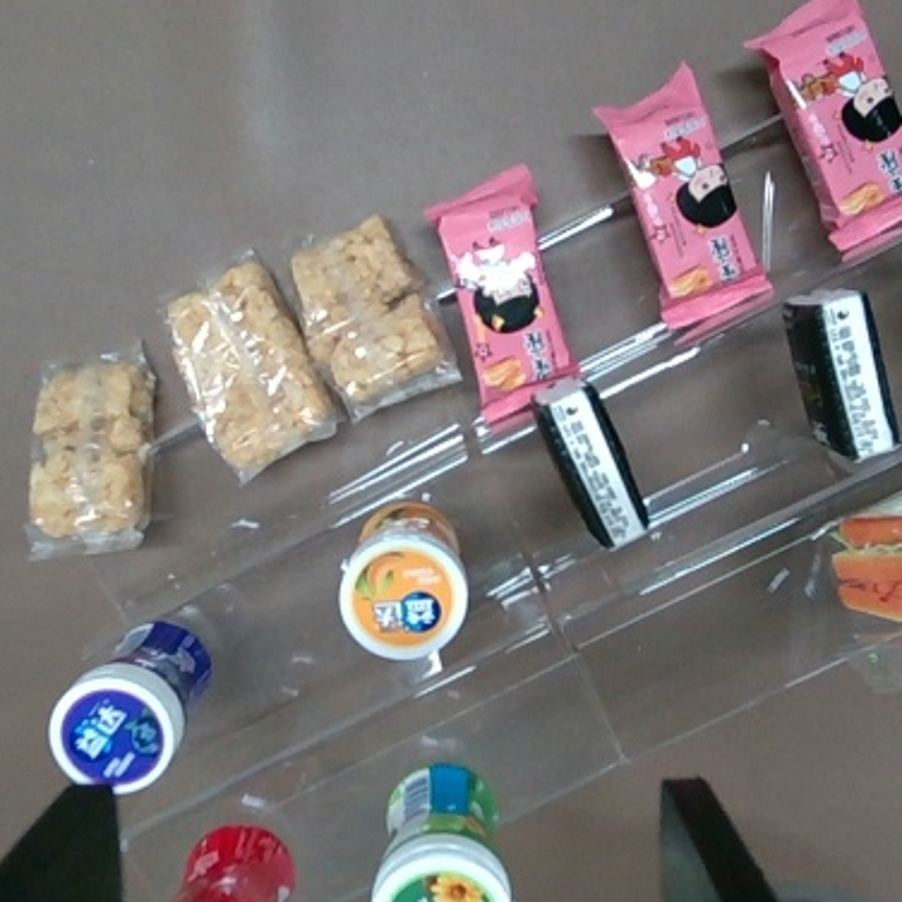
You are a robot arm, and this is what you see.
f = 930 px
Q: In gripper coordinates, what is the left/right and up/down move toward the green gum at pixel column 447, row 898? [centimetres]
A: Go 0.5 cm to the right and 13.2 cm down.
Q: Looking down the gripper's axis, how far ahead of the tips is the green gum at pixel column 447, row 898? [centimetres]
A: Looks like 17.8 cm.
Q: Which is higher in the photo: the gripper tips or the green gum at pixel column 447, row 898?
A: In the photo, the gripper tips appear higher than the green gum at pixel column 447, row 898.
